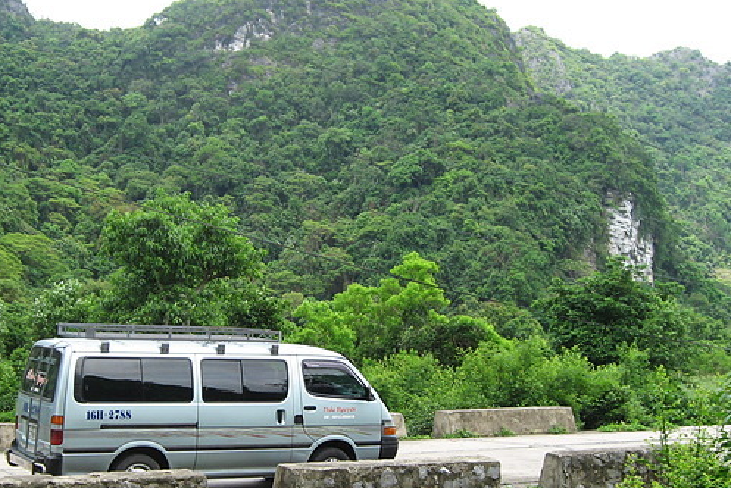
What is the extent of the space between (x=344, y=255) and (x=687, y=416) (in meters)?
63.8

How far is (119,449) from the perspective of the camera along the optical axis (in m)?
8.85

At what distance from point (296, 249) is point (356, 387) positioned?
208 ft

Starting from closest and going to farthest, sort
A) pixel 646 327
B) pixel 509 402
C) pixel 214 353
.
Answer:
pixel 214 353 → pixel 509 402 → pixel 646 327

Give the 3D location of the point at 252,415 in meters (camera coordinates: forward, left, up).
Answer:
(9.70, 1.32, -2.00)

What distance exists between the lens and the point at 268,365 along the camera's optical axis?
10048 millimetres

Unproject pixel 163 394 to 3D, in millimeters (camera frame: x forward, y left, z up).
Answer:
(9265, 2257, -1689)

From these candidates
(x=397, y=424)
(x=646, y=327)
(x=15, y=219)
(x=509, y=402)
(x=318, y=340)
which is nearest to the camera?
(x=397, y=424)

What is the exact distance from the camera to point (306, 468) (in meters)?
8.28

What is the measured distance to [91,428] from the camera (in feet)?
28.8

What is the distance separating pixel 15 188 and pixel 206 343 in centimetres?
7134

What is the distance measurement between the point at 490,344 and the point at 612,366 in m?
5.56

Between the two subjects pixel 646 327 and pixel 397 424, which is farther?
pixel 646 327

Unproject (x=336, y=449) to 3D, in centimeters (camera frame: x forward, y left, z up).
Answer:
(1033, 37, -254)

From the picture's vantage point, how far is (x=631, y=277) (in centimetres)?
3023

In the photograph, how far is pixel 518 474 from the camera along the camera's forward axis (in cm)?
1231

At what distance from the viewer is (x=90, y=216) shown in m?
72.4

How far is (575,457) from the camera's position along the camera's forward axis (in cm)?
1014

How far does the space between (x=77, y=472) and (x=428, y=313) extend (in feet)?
111

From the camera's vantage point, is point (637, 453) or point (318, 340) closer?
point (637, 453)

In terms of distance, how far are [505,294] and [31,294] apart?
33.1 metres

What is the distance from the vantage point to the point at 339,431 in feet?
33.8

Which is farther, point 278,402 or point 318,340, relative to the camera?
point 318,340
